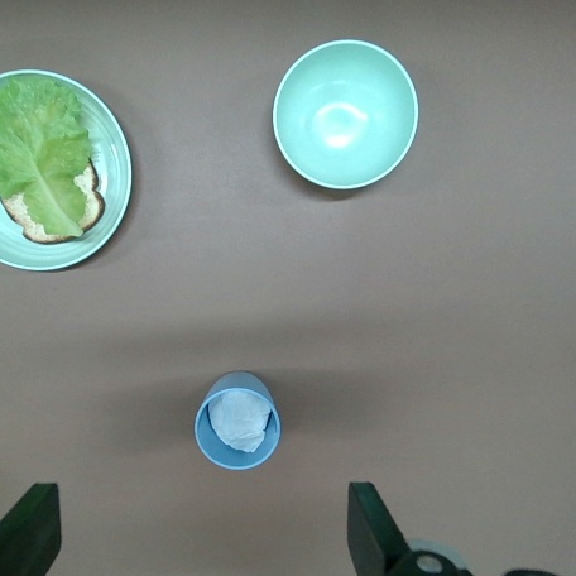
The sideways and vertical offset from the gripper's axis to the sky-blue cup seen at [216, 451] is 0.9 cm to the left and 10.3 cm down.
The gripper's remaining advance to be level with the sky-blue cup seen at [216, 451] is 30.1 cm.
